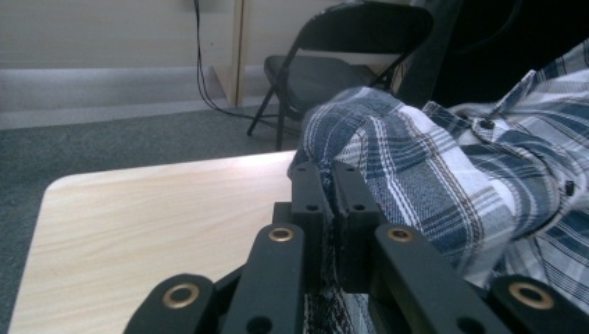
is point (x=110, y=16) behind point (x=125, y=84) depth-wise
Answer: no
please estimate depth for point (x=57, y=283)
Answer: 275 mm
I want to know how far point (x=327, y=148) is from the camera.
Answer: 125 mm
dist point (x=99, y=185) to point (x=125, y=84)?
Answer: 1459 mm
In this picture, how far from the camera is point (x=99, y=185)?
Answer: 360 mm
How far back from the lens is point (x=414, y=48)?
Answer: 1006 mm
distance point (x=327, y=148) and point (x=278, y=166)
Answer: 314 mm
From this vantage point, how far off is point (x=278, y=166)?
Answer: 437 mm
